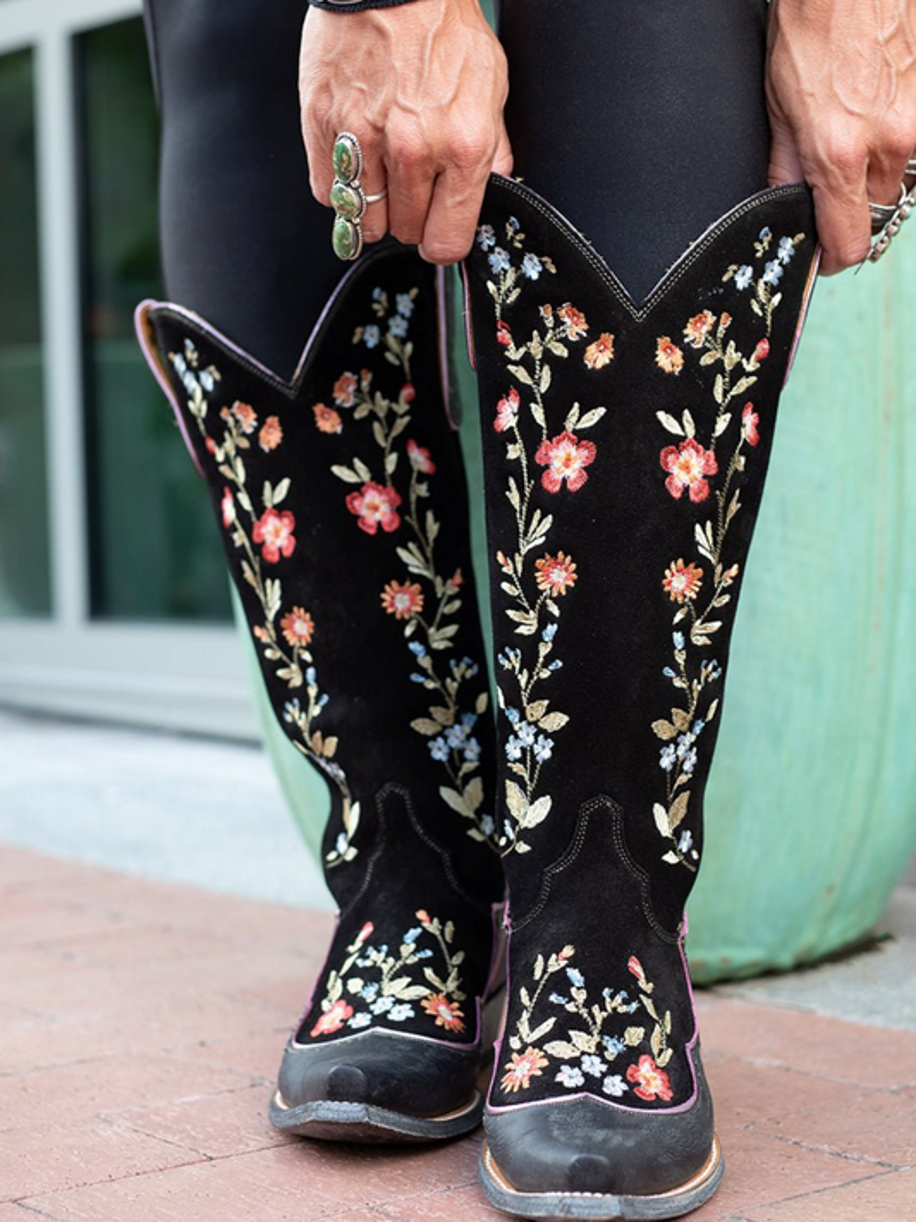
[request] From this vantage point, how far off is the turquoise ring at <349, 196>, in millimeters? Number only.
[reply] 1068
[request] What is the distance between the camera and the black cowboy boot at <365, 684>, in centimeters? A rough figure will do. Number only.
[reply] 121
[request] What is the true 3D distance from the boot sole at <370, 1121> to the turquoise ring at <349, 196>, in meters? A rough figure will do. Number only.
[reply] 0.40
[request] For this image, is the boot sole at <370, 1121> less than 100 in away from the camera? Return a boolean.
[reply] True
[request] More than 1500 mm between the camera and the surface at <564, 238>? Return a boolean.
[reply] False
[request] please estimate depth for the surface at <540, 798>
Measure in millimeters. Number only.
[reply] 1113
